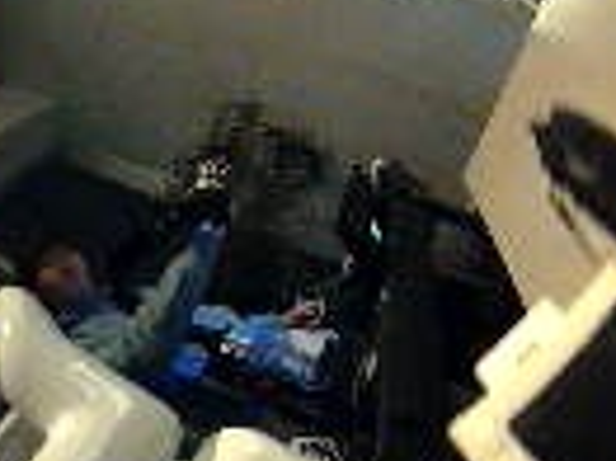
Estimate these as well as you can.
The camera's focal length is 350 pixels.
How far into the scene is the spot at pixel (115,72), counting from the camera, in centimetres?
I'd estimate 224.0 centimetres.

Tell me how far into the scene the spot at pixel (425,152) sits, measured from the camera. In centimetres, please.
197.5 centimetres from the camera.

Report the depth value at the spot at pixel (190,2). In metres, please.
Approximately 1.773 metres.

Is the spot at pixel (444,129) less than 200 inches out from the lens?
yes

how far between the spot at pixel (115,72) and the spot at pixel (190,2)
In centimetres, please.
Just about 83.7 centimetres.

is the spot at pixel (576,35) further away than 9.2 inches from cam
yes

